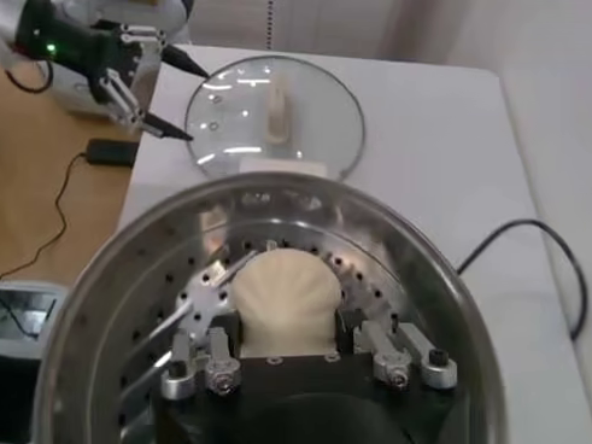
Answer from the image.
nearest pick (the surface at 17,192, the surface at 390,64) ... The surface at 390,64
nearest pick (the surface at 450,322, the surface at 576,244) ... The surface at 450,322
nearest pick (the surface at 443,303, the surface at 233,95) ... The surface at 443,303
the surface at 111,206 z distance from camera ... 55.1 inches
